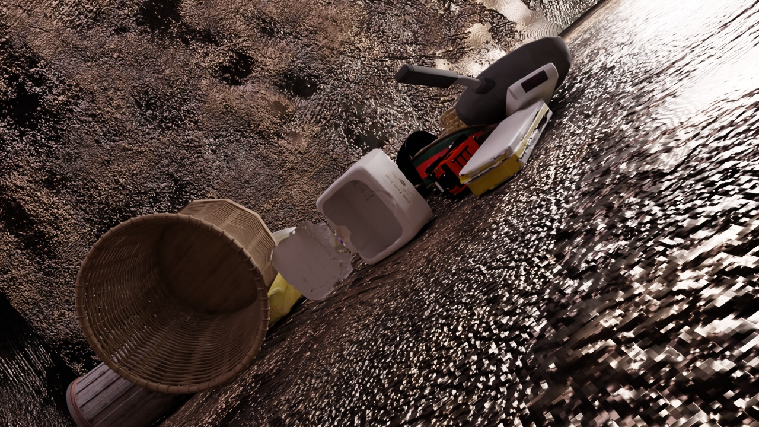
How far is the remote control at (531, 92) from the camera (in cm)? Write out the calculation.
Edge pixels: (505, 107), (558, 77)
Physical size across the line of sight ≈ 7.8 cm
Apparent size = √((558 − 505)² + (107 − 77)²) = 61 px
Focal length ≈ 540 px
Depth = focal length × physical size ÷ apparent size = 540 × 7.8 ÷ 61 = 69.0 cm
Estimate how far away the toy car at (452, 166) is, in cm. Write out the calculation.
Edge pixels: (436, 186), (479, 144)
Physical size across the line of sight ≈ 7.0 cm
Apparent size = √((479 − 436)² + (186 − 144)²) = 60 px
Depth = focal length × physical size ÷ apparent size = 540 × 7.0 ÷ 60 = 63.0 cm
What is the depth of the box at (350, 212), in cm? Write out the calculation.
Edge pixels: (292, 286), (409, 180)
Physical size across the line of sight ≈ 18.8 cm
Apparent size = √((409 − 292)² + (286 − 180)²) = 158 px
Depth = focal length × physical size ÷ apparent size = 540 × 18.8 ÷ 158 = 64.3 cm
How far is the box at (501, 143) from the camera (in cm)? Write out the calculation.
Edge pixels: (546, 104), (472, 193)
Physical size across the line of sight ≈ 12.7 cm
Apparent size = √((546 − 472)² + (193 − 104)²) = 116 px
Depth = focal length × physical size ÷ apparent size = 540 × 12.7 ÷ 116 = 59.1 cm
